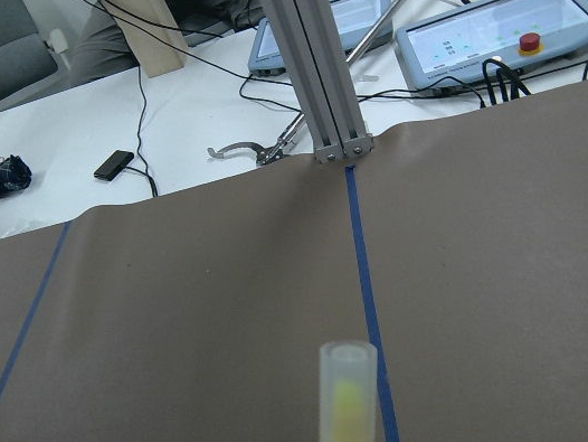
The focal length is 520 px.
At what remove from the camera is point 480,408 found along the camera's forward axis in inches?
14.82

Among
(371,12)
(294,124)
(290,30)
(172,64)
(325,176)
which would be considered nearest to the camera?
(290,30)

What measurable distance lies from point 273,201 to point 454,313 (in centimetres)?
25.8

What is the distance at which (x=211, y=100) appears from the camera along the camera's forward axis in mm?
1043

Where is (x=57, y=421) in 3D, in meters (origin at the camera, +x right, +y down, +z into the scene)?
(-0.225, 0.191, 0.493)

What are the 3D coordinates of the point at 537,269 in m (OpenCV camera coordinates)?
(0.209, 0.041, 0.439)

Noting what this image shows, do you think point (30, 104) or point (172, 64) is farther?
point (30, 104)

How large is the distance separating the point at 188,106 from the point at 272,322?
0.681 metres

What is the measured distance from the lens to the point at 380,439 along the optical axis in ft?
1.265

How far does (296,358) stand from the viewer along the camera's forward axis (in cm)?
45.7

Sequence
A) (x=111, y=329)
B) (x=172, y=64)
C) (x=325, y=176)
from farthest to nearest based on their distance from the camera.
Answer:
(x=172, y=64), (x=325, y=176), (x=111, y=329)

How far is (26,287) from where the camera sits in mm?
652

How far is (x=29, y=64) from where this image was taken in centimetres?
217.1

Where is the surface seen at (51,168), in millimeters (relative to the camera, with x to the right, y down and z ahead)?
(-494, -107, 1062)

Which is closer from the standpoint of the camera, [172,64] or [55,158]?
[55,158]

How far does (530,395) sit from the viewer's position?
372 millimetres

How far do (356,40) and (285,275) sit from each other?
0.607m

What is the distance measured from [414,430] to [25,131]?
117.6 cm

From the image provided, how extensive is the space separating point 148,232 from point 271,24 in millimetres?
297

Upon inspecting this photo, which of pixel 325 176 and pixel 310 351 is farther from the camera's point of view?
pixel 325 176

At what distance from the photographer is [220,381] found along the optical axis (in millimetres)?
466

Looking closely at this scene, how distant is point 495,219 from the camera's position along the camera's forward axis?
1.604ft

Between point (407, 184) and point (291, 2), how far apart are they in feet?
0.722
